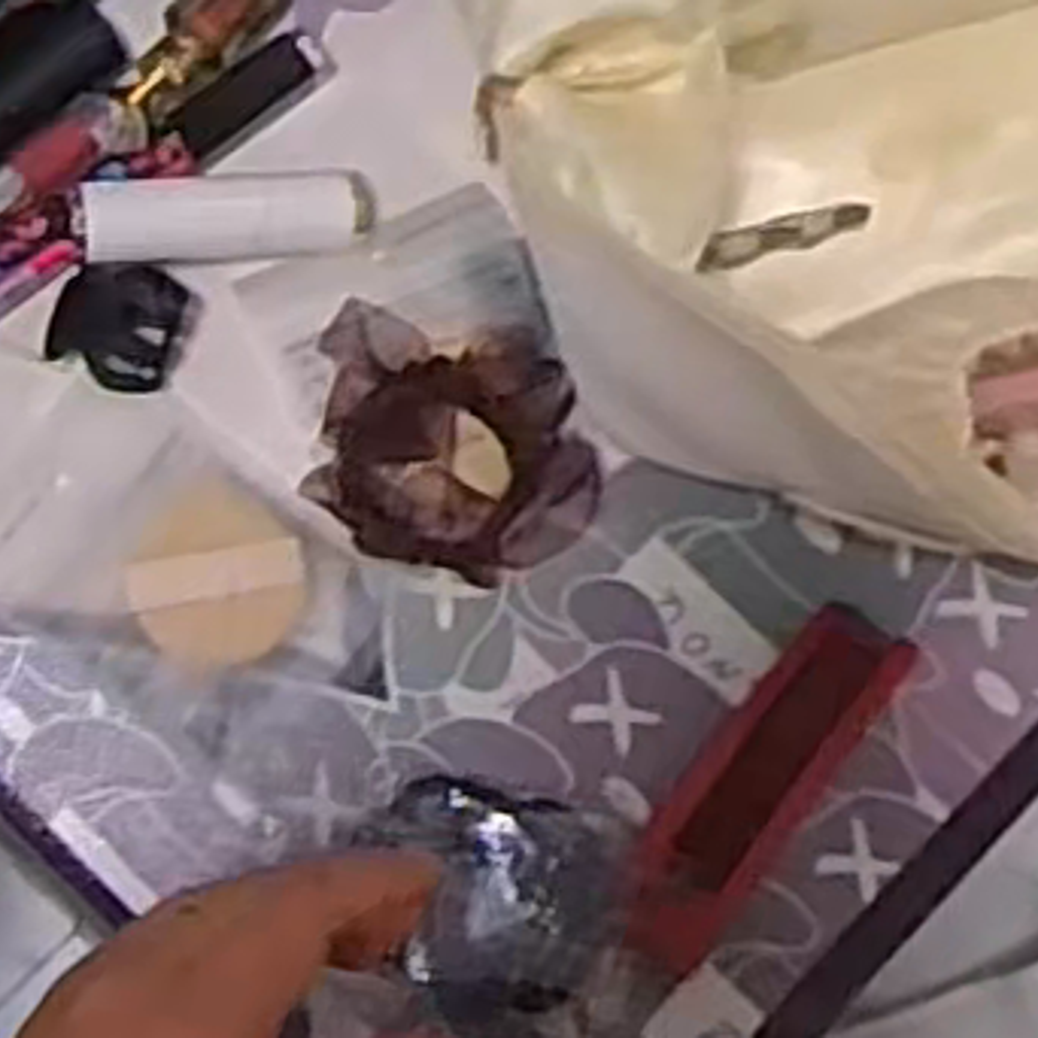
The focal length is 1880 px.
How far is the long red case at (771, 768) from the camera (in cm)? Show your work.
Edge pixels: (871, 621), (637, 950)
Real size ≈ 11.0 cm
Size in the image = √((871 − 637)² + (950 − 621)²) = 404 px
Distance = focal length × real size ÷ size in the image = 1880 × 11.0 ÷ 404 = 51.2 cm
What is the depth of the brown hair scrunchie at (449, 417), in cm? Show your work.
Edge pixels: (299, 484), (601, 484)
Real size ≈ 8.4 cm
Size in the image = 601 − 299 = 302 px
Distance = focal length × real size ÷ size in the image = 1880 × 8.4 ÷ 302 = 52.3 cm
